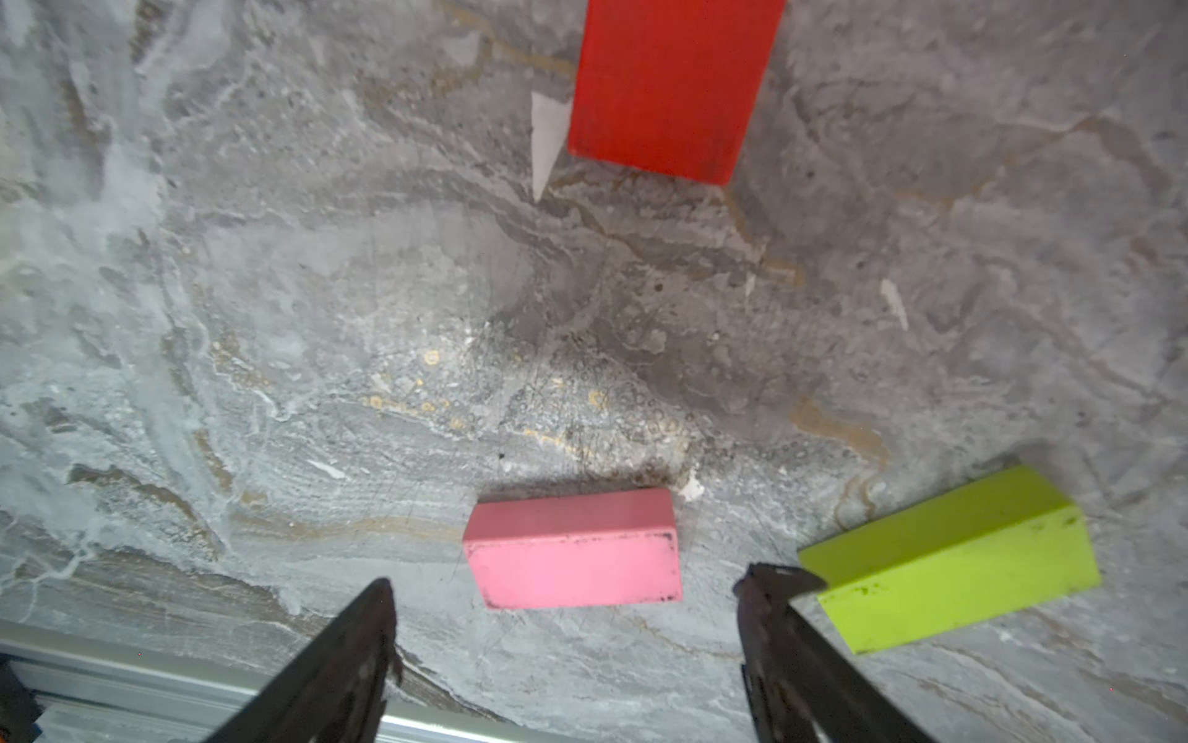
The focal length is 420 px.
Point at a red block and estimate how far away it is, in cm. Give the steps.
Pixel: (674, 57)
Endpoints: (579, 65), (757, 93)
Apparent span = √((757 - 579)² + (93 - 65)²) = 180 px
Actual span ≈ 2.8 cm
Distance = focal length × actual span / apparent span = 420 × 2.8 / 180 = 6.5 cm
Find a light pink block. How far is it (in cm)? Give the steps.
Pixel: (579, 550)
Endpoints: (468, 561), (677, 543)
Apparent span = √((677 - 468)² + (561 - 543)²) = 210 px
Actual span ≈ 5.7 cm
Distance = focal length × actual span / apparent span = 420 × 5.7 / 210 = 11.4 cm
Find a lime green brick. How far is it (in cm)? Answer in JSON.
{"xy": [987, 550], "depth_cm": 10.1}
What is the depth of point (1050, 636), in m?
0.13
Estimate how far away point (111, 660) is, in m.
0.19
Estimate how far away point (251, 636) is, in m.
0.17
